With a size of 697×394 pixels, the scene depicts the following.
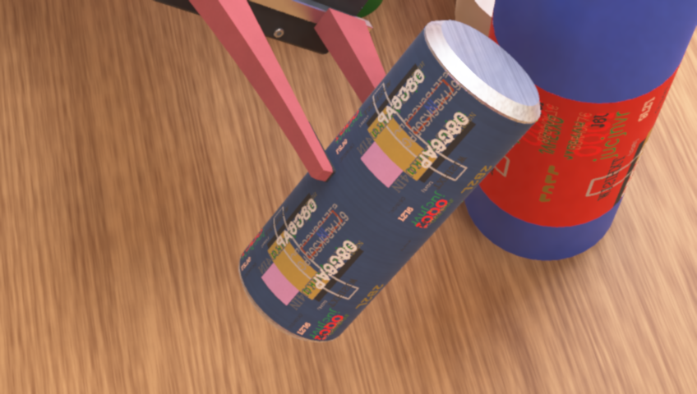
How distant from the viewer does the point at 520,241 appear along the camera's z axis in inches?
24.10

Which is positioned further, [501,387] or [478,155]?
[501,387]

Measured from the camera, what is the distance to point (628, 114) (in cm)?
50.3

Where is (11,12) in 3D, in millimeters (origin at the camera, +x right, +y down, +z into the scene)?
(-212, -116, 711)

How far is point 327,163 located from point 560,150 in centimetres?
15.1

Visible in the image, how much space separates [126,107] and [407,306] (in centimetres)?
21.0

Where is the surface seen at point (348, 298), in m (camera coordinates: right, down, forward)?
(0.000, 0.039, 0.439)

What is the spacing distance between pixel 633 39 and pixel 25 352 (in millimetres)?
353

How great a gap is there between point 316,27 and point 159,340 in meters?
0.19

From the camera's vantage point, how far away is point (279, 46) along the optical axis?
27.48 inches

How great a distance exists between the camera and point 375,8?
71.0 cm

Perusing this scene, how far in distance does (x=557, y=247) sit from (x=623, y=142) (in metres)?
0.10

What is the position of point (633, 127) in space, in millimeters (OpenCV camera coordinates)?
(130, -32, 517)

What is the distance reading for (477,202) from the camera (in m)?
0.62

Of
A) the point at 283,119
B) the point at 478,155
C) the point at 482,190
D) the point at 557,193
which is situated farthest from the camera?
the point at 482,190

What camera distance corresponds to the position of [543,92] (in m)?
0.49

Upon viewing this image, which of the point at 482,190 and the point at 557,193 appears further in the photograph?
the point at 482,190

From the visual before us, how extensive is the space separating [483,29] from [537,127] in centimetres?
16.0

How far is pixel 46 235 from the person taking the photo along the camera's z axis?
2.079ft

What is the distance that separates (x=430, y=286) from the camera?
618mm

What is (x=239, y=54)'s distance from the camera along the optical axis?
45.1 cm

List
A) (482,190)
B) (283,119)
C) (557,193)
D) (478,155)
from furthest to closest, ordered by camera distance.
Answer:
(482,190) > (557,193) > (283,119) > (478,155)
